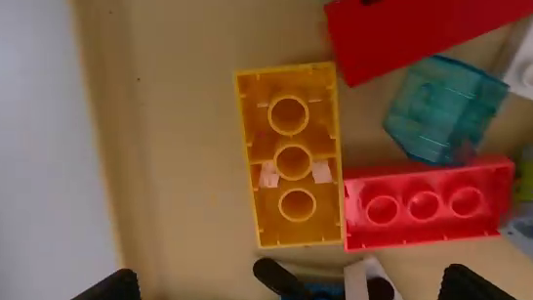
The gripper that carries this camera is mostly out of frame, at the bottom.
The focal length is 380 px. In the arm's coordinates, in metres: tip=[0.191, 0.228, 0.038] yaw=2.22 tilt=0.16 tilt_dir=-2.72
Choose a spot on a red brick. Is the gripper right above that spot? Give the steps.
Red brick: at (428, 206)
Where the gripper would land: (286, 202)
Error right in the picture ~ 0.057 m
Error up in the picture ~ -0.006 m
Picture right, in the arm's axes = (cos(yaw), sin(yaw)) = (cos(2.22), sin(2.22)) = (-0.605, 0.797)
Picture up, in the arm's axes = (-sin(yaw), cos(yaw)) = (-0.797, -0.605)
Move = error right * picture right + error up * picture up = 0.057 * (-0.605, 0.797) + (-0.006) * (-0.797, -0.605) = (-0.030, 0.049) m
Target = tip + move = (0.191, 0.228) + (-0.030, 0.049) = (0.161, 0.277) m
Distance to move = sqrt((-0.030)**2 + 0.049**2) = 0.057 m
Lined up (within 0.02 m)? 0.057 >= 0.02, so no
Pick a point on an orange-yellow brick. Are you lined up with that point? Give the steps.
Orange-yellow brick: at (325, 148)
Where the gripper would land: (286, 202)
Error right in the picture ~ 0.014 m
Error up in the picture ~ 0.022 m
Picture right, in the arm's axes = (cos(yaw), sin(yaw)) = (cos(2.22), sin(2.22)) = (-0.605, 0.797)
Picture up, in the arm's axes = (-sin(yaw), cos(yaw)) = (-0.797, -0.605)
Move = error right * picture right + error up * picture up = 0.014 * (-0.605, 0.797) + 0.022 * (-0.797, -0.605) = (-0.026, -0.002) m
Target = tip + move = (0.191, 0.228) + (-0.026, -0.002) = (0.165, 0.226) m
Distance to move = sqrt((-0.026)**2 + (-0.002)**2) = 0.026 m
Lined up (within 0.02 m)? 0.026 >= 0.02, so no
